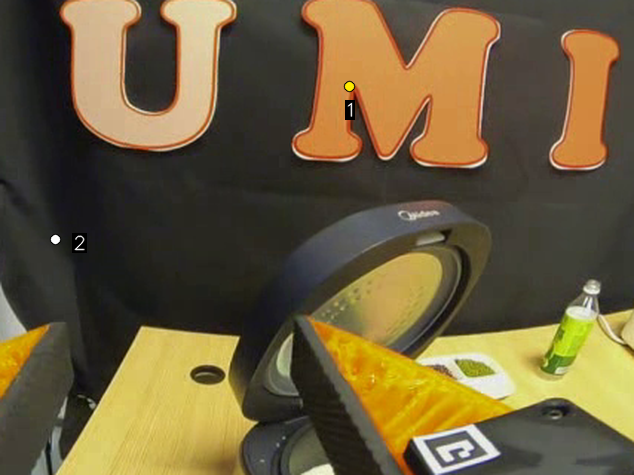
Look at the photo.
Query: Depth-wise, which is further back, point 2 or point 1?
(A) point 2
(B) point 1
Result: A
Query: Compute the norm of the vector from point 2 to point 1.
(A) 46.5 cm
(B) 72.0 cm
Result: B
